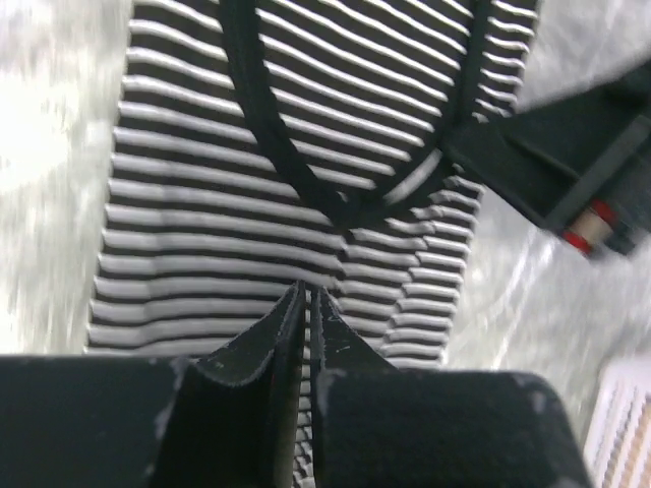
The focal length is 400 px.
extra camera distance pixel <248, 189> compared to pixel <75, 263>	1.1 inches
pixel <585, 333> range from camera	13.8 inches
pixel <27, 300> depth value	5.7 inches
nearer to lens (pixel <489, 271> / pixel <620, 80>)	pixel <620, 80>
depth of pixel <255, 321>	7.2 inches
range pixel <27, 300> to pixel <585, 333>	15.9 inches
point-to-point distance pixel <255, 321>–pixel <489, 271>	6.6 inches
